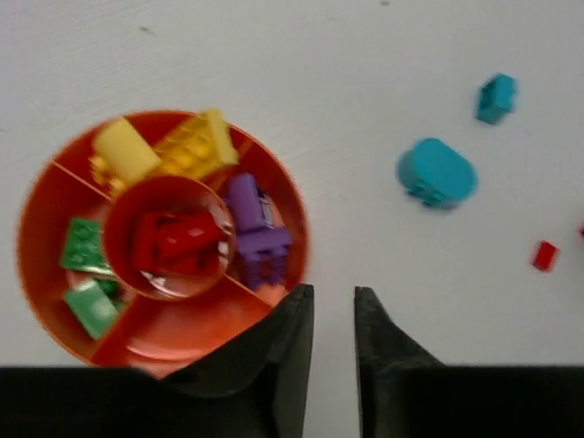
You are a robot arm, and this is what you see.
Input: Is the orange tub located at (x=45, y=210) more or less of a hazard to an arm working on the left side of the view than to one on the right?
Output: More.
Input: For the orange tub located at (x=45, y=210) to come early in a sideways sweep across the picture, which side should the sweep start on, left or right?
Output: Left.
Input: Splitting the image down the middle and listing items per half, on which half's list, left or right, does the teal brick located at (x=496, y=96) appear?
Output: Right.
